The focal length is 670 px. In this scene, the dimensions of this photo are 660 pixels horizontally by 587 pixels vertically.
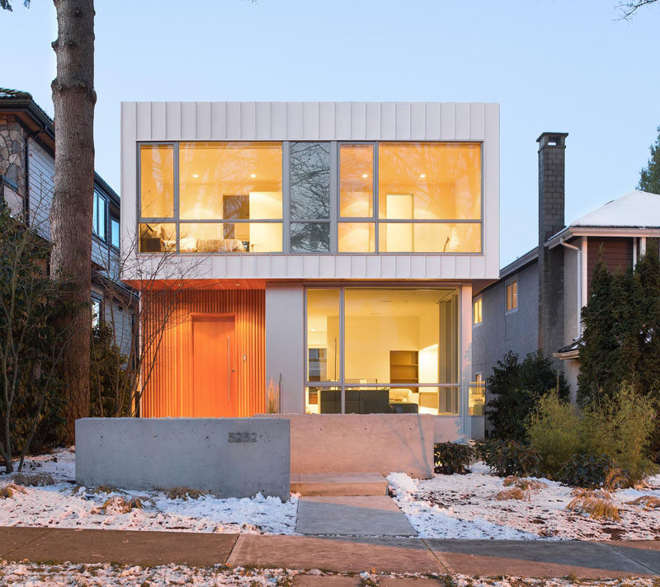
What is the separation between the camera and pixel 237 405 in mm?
12984

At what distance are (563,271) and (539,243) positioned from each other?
92cm

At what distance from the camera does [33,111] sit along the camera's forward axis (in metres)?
13.7

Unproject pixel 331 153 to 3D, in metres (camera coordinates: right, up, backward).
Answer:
(0.02, 2.48, -11.88)

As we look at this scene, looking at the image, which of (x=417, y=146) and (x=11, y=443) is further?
(x=417, y=146)

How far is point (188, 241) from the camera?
11781 millimetres

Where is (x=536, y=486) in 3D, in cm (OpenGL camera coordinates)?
(221, -206, -717)

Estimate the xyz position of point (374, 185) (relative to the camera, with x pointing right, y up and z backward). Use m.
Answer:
(0.80, 1.91, -11.85)

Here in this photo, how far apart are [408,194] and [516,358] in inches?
209

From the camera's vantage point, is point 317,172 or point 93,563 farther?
point 317,172

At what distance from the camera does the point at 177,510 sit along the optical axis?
19.6ft

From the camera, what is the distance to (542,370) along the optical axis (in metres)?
14.4

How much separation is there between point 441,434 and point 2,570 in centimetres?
875

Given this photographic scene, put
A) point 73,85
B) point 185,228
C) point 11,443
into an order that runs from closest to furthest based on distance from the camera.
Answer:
point 11,443, point 73,85, point 185,228

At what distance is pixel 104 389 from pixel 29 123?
6914 millimetres

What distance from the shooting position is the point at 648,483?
784 cm

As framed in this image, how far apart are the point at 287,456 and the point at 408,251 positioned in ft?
19.4

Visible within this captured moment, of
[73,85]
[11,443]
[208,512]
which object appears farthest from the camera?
[73,85]

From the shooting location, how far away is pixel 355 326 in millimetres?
12234

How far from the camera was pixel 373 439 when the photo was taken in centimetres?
824

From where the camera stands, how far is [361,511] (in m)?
6.34

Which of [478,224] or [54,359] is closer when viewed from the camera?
[54,359]

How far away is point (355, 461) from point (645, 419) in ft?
11.4
